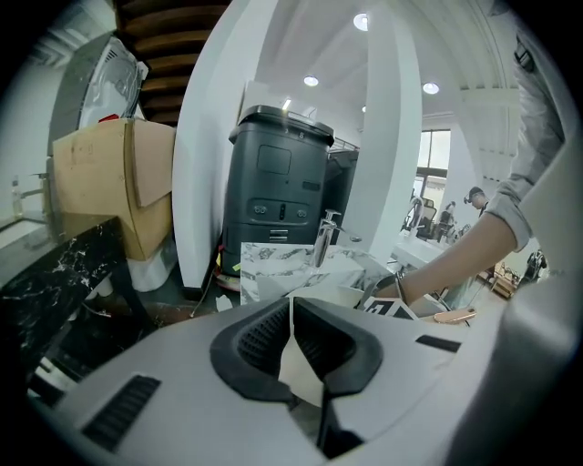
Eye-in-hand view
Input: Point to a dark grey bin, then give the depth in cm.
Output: (x=278, y=182), 68.4 cm
